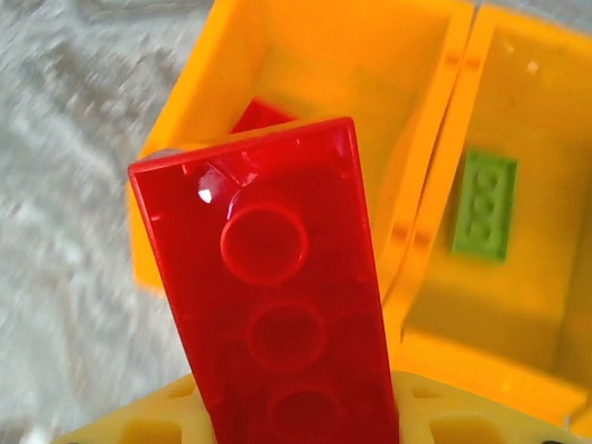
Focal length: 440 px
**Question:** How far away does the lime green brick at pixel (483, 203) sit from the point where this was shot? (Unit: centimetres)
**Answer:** 25.5 cm or so.

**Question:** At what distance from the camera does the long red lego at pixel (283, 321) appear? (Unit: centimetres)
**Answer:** About 6.4 cm from the camera.

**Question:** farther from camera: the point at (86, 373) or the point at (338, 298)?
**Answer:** The more distant is the point at (86, 373).

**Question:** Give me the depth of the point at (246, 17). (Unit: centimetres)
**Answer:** I'd say 23.0 cm.

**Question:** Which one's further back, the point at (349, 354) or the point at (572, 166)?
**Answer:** It would be the point at (572, 166).

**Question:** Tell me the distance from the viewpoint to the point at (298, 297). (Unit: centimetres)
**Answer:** It's 6.4 cm away.

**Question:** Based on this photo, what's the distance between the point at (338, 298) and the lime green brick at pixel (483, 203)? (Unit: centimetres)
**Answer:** Estimated: 21.9 cm.

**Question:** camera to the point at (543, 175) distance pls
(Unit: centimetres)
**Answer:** The depth is 26.7 cm.

